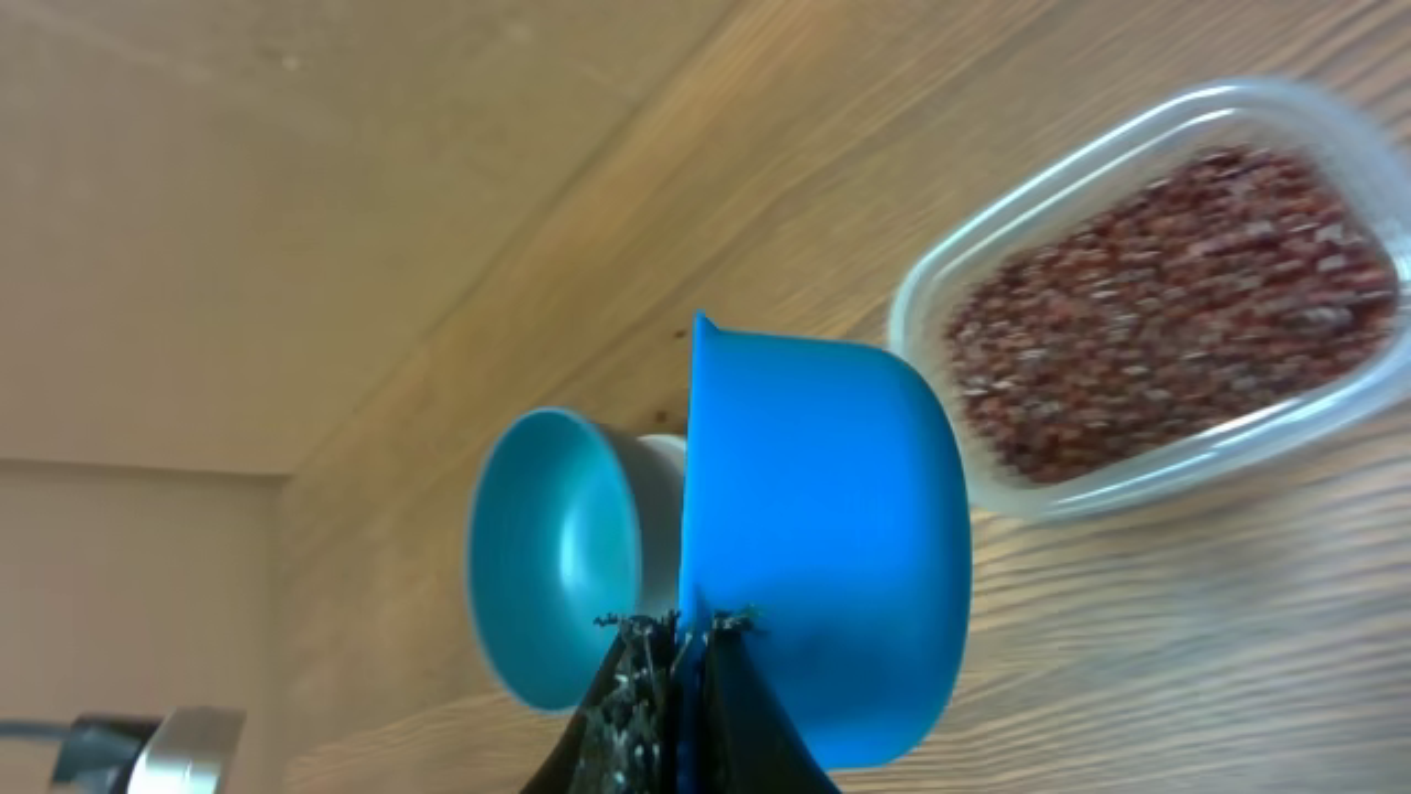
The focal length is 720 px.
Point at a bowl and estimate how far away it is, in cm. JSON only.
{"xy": [1282, 113], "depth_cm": 21.9}
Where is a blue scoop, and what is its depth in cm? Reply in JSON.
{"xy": [825, 541], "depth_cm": 10.1}
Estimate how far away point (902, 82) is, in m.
0.391
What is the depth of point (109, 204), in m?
0.523
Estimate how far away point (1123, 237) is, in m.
0.266
